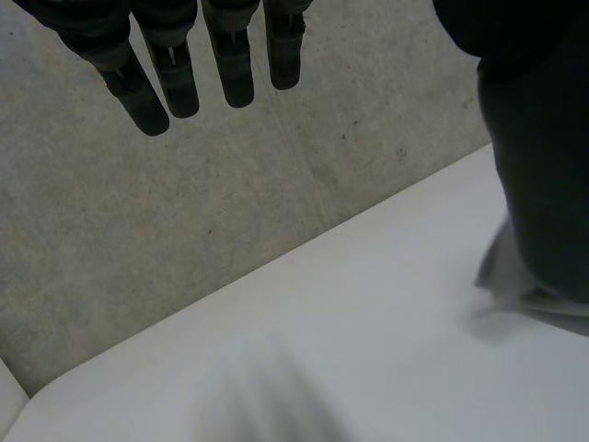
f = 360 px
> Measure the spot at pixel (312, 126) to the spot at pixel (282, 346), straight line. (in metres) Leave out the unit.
0.442
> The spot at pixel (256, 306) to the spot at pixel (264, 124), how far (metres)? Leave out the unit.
0.331
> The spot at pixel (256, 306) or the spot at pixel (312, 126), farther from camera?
spot at pixel (312, 126)
